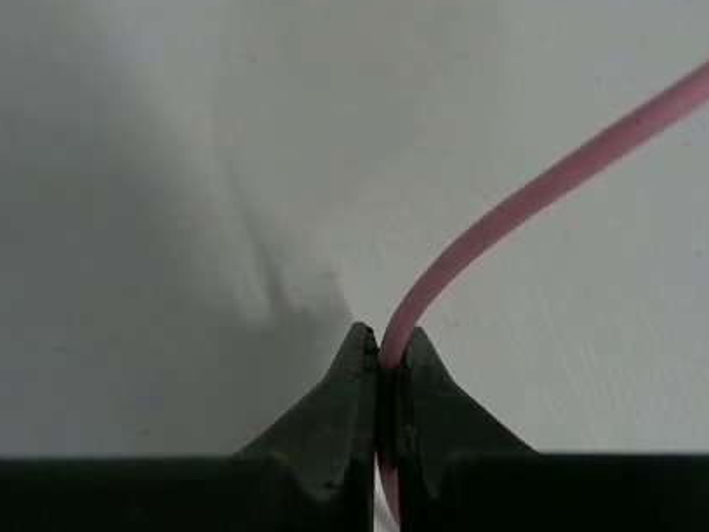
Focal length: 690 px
Find the depth of point [315, 240].
Answer: about 183 mm
hey which is further back, point [669, 334] or point [108, 49]
Answer: point [669, 334]
Depth to point [49, 63], please.
Answer: about 165 mm
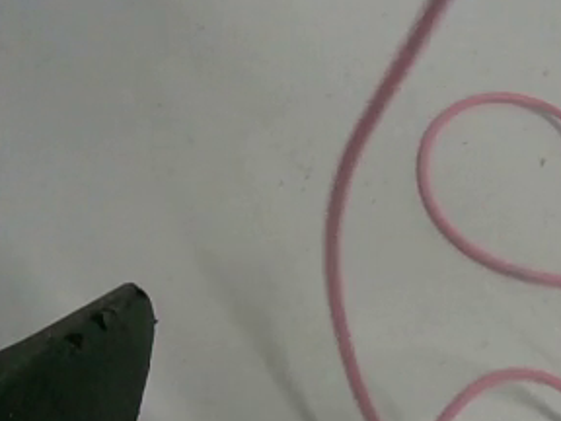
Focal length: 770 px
Find the depth of point [295, 404].
Answer: about 286 mm
hey which is further back, point [509, 102] or point [30, 306]
Answer: point [509, 102]
Depth to point [324, 347], please.
Answer: about 295 mm
